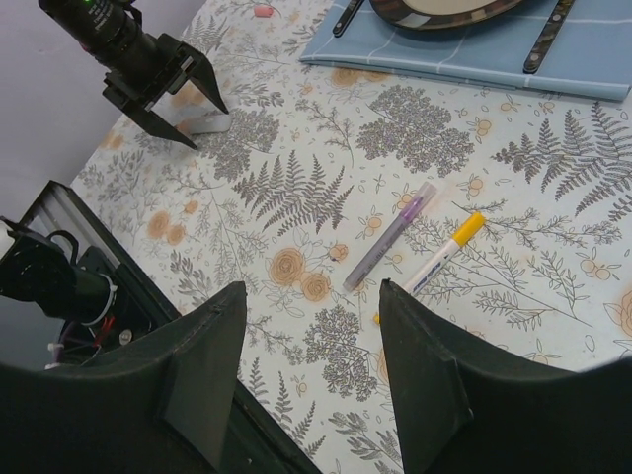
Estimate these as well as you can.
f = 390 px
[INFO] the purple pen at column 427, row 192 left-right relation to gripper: Right.
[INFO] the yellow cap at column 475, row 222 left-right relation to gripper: Right.
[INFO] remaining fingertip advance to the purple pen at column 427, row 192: 6.8 in.
